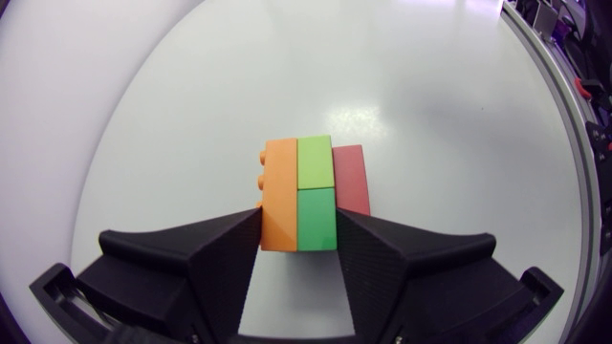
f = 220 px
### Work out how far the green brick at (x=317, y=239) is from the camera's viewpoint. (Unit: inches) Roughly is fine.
Depth: 4 in.

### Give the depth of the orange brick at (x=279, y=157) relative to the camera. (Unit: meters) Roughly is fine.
Roughly 0.11 m from the viewpoint.

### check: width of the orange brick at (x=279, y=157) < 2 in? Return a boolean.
True

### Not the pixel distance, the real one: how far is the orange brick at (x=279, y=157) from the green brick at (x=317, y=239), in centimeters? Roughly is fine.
That's roughly 5 cm.

